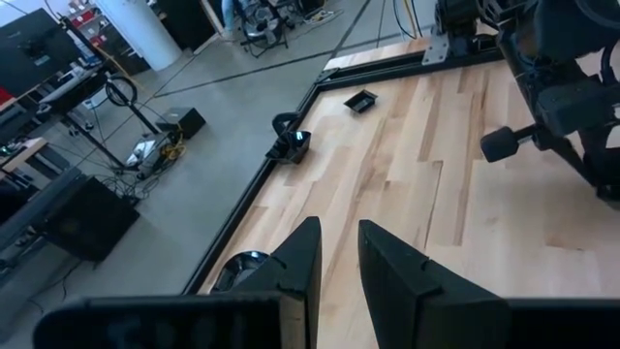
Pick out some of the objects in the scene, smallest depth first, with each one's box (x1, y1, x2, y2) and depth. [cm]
1. black bowl: [211, 251, 269, 293], 51.7 cm
2. small black square dish: [344, 89, 378, 113], 72.0 cm
3. black speaker box: [43, 176, 140, 262], 232.3 cm
4. black computer monitor: [0, 9, 81, 97], 249.6 cm
5. black speaker box: [156, 108, 206, 140], 333.2 cm
6. white cylindrical bin: [95, 0, 181, 71], 479.9 cm

